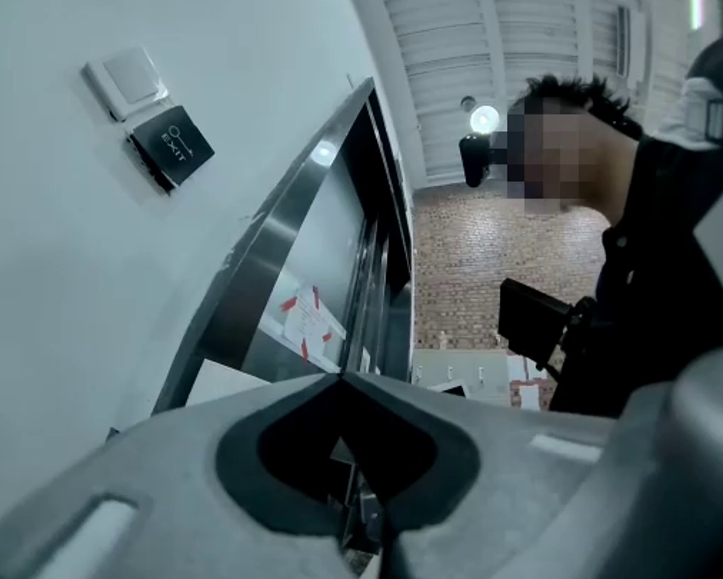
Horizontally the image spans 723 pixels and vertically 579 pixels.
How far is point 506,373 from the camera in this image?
1.752m

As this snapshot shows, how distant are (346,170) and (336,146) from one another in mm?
859

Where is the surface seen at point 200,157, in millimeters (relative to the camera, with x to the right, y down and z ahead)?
(-217, -178, 216)

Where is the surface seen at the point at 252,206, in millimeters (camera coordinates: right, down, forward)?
(-188, -143, 328)

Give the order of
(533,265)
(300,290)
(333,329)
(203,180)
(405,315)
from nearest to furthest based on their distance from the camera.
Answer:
(203,180) → (300,290) → (333,329) → (405,315) → (533,265)

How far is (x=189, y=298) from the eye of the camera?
0.738 ft

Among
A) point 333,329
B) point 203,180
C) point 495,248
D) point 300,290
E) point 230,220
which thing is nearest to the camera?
point 203,180

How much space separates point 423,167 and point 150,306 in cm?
550.0

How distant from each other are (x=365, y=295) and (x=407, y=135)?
4384 mm

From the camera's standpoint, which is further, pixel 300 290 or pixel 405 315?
pixel 405 315

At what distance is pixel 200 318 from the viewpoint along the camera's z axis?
0.219 m

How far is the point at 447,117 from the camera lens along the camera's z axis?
12.150ft

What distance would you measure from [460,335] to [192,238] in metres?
2.725

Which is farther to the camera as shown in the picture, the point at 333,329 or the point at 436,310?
the point at 436,310

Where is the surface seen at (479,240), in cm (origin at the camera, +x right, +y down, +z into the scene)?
(196.3, -77.8, 331.6)

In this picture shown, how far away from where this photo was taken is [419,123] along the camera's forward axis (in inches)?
152.57

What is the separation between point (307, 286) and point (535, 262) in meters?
3.418

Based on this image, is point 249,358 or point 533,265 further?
point 533,265

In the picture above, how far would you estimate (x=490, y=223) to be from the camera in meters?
3.475

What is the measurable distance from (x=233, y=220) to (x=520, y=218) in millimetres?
4531

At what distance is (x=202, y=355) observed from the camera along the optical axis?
0.200m

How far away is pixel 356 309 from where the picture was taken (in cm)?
123.4

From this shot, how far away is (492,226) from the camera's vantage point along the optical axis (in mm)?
3431
